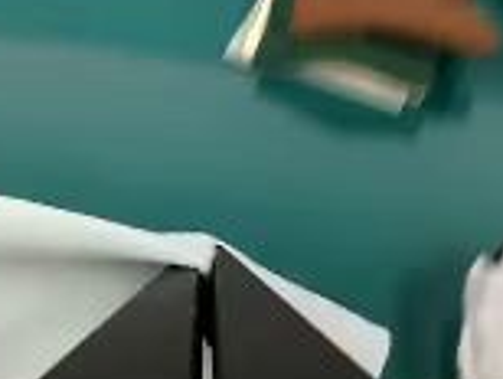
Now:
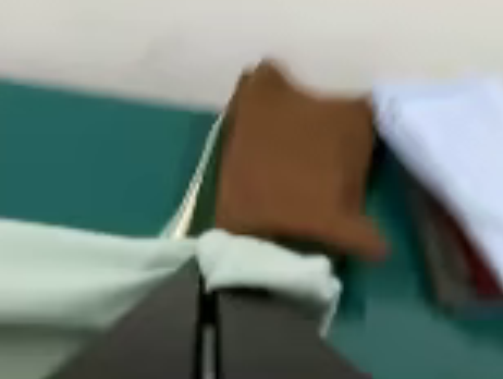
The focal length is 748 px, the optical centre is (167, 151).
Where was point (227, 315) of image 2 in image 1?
on the gripper
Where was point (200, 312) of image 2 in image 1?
on the gripper
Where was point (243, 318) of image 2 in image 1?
on the gripper
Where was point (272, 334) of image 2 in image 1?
on the gripper
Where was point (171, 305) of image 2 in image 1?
on the gripper
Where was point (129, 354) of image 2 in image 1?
on the gripper
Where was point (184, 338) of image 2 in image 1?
on the gripper
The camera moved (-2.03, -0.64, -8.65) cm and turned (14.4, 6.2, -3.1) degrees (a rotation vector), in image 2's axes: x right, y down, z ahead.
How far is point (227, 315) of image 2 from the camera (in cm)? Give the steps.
In image 1: it moves with the camera, so can't triangulate
Depth by eye ≈ 12.8 cm
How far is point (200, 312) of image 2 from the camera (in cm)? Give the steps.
In image 1: it moves with the camera, so can't triangulate
Depth by eye ≈ 13.6 cm
